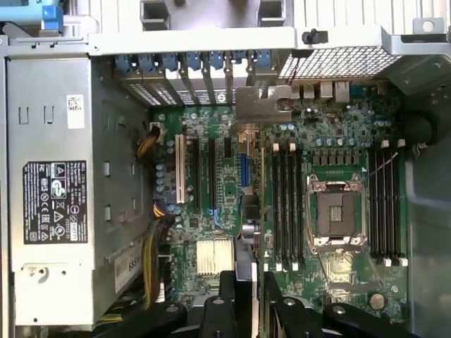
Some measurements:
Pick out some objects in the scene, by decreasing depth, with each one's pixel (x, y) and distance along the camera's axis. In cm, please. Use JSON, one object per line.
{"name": "CPU socket", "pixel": [335, 217], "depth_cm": 35.3}
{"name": "black RAM slot", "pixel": [282, 166], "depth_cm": 35.3}
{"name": "black RAM slot", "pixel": [276, 230], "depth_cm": 35.3}
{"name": "black RAM slot", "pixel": [195, 144], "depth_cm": 35.2}
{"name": "black RAM slot", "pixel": [388, 169], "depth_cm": 35.1}
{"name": "black RAM slot", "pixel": [380, 177], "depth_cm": 35.1}
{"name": "black RAM slot", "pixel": [374, 225], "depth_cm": 35.0}
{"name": "black RAM slot", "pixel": [212, 148], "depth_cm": 35.0}
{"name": "black RAM slot", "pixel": [299, 236], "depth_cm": 35.0}
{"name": "black RAM slot", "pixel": [227, 141], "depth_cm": 35.0}
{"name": "black RAM slot", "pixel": [290, 247], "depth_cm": 35.0}
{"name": "black RAM slot", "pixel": [397, 210], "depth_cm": 34.8}
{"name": "yellow black cable bundle", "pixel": [158, 212], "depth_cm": 32.2}
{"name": "yellow black cable bundle", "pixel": [145, 146], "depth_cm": 29.1}
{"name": "yellow black cable bundle", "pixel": [158, 230], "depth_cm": 28.0}

